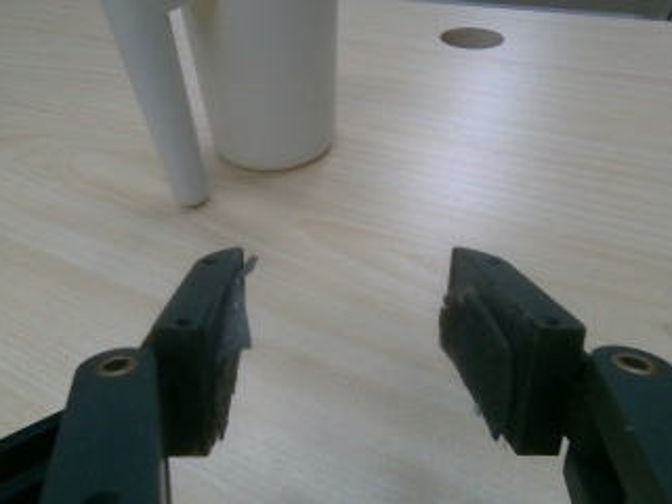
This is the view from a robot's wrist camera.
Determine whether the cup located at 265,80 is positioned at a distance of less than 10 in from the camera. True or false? True.
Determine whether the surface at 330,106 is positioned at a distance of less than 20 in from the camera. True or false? True.
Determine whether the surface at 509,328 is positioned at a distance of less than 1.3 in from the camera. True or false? False.
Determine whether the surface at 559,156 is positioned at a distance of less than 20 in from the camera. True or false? True.
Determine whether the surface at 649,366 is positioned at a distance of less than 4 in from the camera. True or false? True.
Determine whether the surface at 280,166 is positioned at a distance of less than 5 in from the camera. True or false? False.
